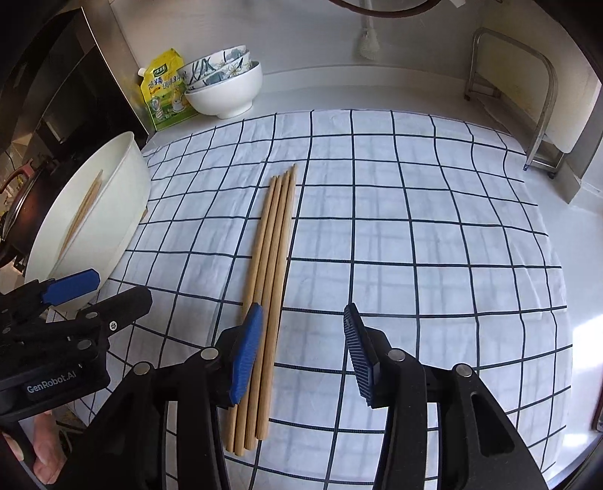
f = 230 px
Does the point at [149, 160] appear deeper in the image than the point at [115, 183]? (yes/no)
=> Yes
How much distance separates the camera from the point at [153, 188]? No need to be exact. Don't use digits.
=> Twenty-seven centimetres
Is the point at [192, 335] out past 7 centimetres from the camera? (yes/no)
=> Yes
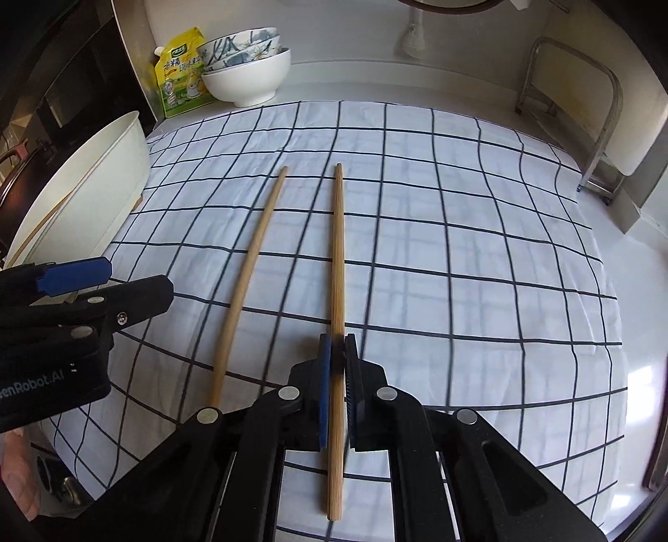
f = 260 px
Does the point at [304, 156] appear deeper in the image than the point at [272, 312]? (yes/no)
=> Yes
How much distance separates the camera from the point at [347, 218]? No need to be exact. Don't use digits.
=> Seventeen centimetres
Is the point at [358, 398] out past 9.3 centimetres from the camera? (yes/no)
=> No
